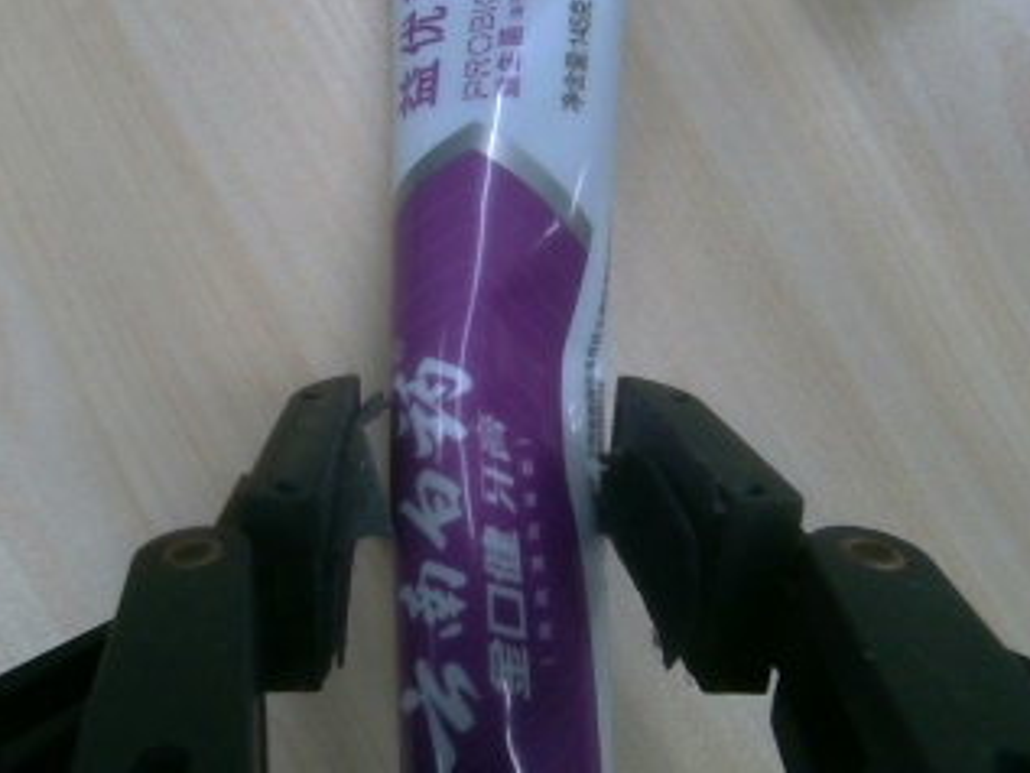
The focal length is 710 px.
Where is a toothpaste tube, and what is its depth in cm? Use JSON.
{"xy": [505, 56], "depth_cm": 10.1}
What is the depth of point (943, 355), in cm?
13.0
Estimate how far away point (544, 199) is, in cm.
10.0
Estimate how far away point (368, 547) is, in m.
0.114
